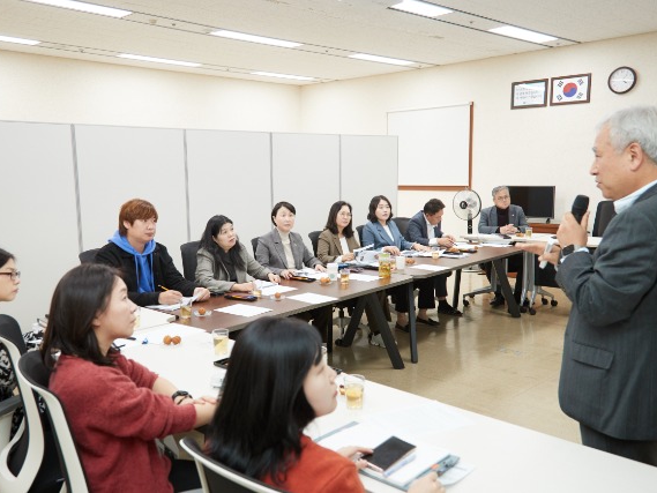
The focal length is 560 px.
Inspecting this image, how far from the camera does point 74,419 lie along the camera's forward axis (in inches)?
57.7

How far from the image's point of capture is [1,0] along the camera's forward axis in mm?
5101

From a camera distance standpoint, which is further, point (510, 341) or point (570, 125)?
point (570, 125)

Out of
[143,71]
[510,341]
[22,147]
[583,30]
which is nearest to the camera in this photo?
[22,147]

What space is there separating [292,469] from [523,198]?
738 cm

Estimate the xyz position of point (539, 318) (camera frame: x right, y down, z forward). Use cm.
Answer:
(217, 74, 585)

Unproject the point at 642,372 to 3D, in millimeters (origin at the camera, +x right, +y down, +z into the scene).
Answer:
(851, 341, 1549)

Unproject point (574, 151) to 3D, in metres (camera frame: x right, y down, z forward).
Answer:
(3.26, -1.26, 7.56)

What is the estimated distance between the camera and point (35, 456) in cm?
175

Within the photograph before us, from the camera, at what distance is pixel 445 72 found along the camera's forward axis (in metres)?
8.78

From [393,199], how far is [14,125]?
4.39m

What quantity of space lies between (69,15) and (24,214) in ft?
8.31

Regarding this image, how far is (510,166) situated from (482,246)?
2678mm

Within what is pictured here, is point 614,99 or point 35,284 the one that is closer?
point 35,284

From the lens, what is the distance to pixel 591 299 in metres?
1.54

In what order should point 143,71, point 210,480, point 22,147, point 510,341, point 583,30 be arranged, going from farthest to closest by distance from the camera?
point 143,71
point 583,30
point 510,341
point 22,147
point 210,480

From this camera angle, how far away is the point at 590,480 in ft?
4.71

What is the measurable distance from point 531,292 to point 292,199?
110 inches

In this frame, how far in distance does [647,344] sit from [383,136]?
19.0ft

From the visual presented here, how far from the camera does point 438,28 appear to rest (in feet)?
21.0

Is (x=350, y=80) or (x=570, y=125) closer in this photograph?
(x=570, y=125)

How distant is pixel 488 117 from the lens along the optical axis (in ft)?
27.4

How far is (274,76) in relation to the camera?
9724mm
